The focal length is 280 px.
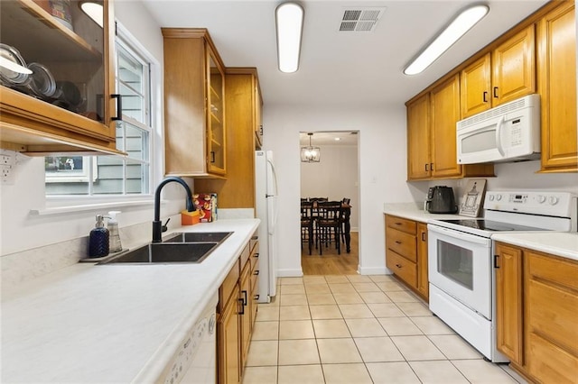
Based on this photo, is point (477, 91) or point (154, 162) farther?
point (477, 91)

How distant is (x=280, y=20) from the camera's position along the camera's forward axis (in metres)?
1.85

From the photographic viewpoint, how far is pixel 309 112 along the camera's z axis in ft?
13.0

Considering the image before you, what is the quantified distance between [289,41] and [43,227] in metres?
1.89

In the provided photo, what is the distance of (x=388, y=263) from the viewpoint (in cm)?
383

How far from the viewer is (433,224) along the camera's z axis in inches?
104

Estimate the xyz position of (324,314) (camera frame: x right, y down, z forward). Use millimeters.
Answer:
(342, 1174, 2703)

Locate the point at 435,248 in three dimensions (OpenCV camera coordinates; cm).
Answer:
(136, 52, 260)

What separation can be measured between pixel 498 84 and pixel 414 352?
221 cm

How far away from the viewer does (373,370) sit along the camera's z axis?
1861 millimetres

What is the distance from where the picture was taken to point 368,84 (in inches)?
126

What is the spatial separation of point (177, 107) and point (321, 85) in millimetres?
1691

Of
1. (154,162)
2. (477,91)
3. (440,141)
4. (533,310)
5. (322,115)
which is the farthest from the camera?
(322,115)

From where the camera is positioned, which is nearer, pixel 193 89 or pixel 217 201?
pixel 193 89

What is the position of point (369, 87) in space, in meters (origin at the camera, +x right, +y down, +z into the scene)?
(0.95, -1.23, 3.32)

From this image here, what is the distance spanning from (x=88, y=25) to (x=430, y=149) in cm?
336

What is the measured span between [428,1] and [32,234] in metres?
2.41

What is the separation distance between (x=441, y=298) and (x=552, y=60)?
196 cm

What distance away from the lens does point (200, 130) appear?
2.16 m

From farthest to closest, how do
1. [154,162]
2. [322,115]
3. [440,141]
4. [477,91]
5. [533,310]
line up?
[322,115] > [440,141] > [477,91] > [154,162] > [533,310]

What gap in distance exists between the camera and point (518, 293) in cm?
171

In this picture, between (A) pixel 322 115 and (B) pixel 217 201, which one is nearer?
(B) pixel 217 201

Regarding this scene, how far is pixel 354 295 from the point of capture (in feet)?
10.5
